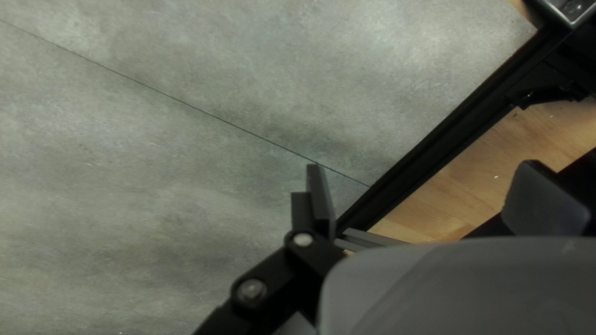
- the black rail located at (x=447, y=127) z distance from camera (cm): 26
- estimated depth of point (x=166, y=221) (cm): 30
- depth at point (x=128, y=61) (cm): 20
